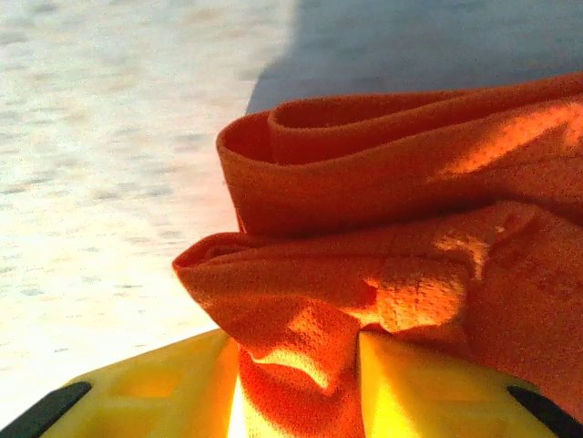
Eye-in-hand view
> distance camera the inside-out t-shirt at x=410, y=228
65 millimeters
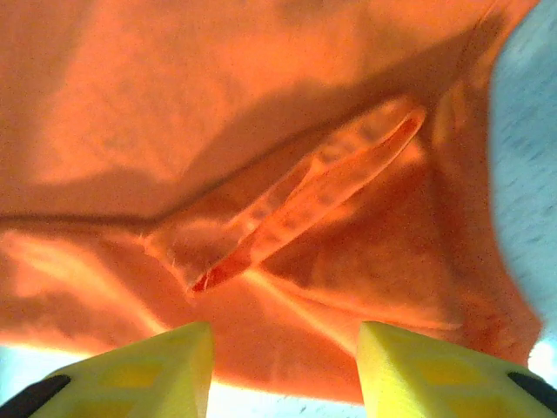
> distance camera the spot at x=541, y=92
139 millimeters
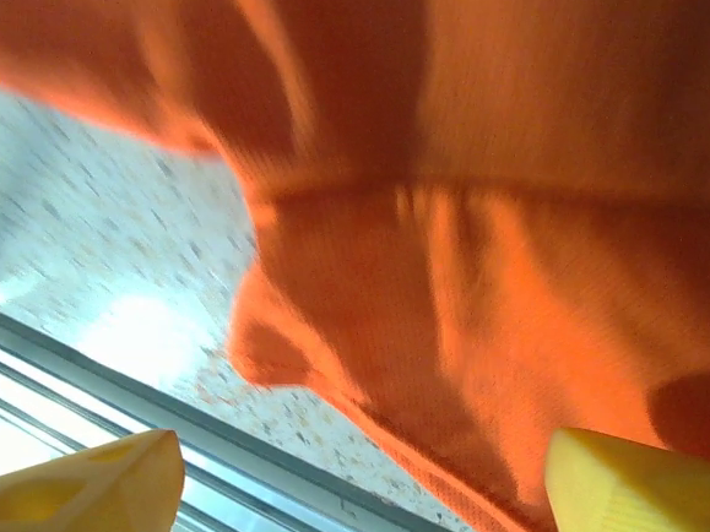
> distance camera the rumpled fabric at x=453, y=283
108 millimeters
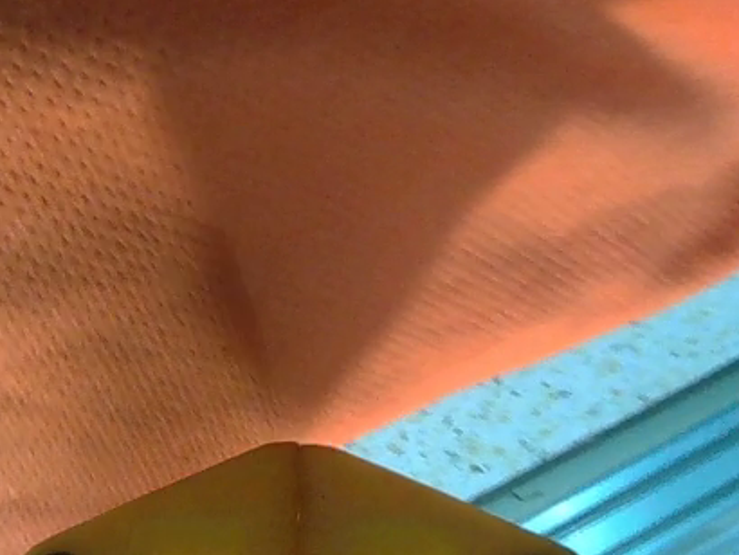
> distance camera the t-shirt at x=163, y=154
80 millimeters
